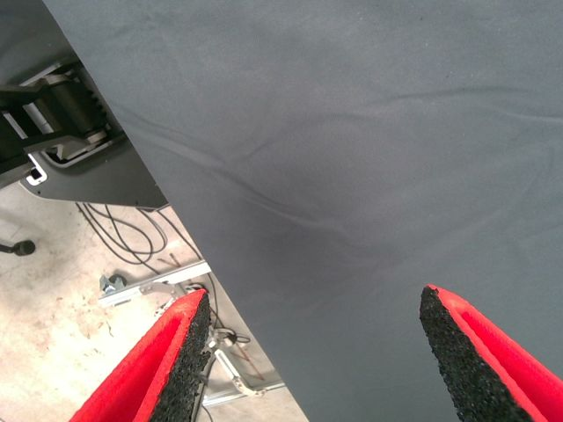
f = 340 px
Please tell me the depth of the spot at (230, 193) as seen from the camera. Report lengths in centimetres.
29.0 cm
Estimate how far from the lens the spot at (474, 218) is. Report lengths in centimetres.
29.1 cm
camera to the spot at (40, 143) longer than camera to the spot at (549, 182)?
yes
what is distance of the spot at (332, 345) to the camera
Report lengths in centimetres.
36.5 cm
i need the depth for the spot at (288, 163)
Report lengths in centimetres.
27.6 cm
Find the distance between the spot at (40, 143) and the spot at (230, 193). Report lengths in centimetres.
50.6 cm
